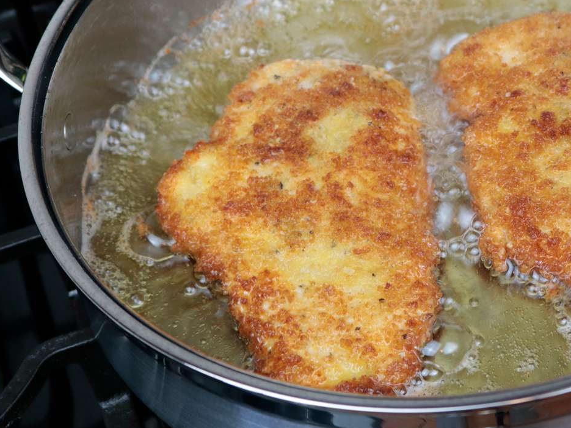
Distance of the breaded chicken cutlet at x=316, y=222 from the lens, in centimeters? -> ~52.3 cm.
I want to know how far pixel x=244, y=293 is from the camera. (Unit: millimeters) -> ~509 mm.
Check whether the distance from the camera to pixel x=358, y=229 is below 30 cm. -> No.
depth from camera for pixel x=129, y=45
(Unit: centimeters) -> ~59.4 cm.
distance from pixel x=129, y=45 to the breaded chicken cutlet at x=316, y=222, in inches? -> ~5.1 in.
